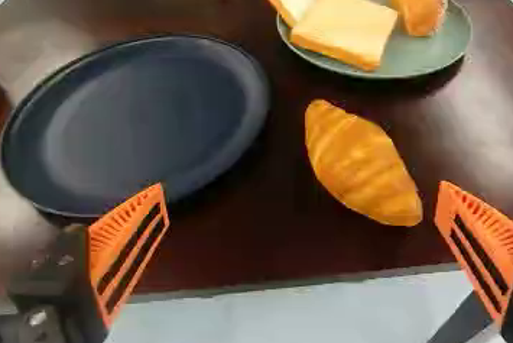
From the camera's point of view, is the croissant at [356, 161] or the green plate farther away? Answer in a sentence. The green plate is farther.
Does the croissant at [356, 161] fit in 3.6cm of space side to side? no
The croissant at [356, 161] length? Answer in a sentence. I'd say 12.7cm.
